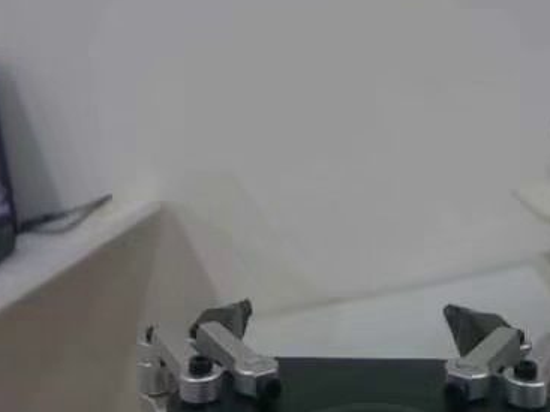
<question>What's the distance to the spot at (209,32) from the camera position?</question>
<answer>25.1 in</answer>
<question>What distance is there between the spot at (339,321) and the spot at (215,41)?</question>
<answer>15.5 in</answer>
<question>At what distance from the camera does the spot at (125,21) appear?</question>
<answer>25.9 in</answer>
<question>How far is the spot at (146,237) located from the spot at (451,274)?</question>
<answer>17.0 in</answer>
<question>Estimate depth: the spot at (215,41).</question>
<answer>25.2 in</answer>
